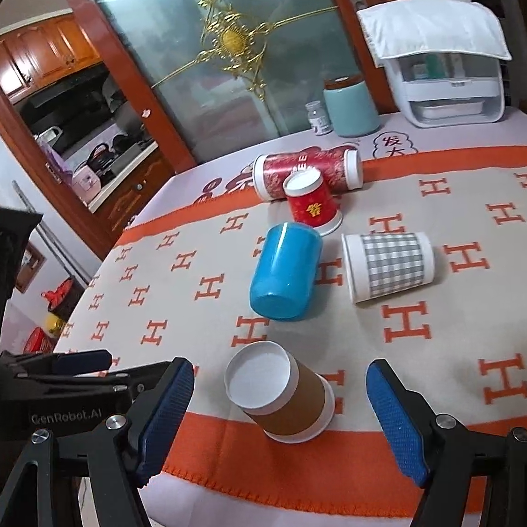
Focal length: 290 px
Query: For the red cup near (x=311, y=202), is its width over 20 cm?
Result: No.
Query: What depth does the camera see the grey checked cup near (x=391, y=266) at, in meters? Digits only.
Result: 0.270
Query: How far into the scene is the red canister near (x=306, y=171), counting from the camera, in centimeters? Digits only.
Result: 40.1
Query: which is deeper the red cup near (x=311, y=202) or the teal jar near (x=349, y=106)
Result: teal jar
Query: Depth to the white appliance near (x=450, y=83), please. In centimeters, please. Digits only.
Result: 41.5
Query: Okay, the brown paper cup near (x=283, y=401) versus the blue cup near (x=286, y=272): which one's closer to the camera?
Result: brown paper cup
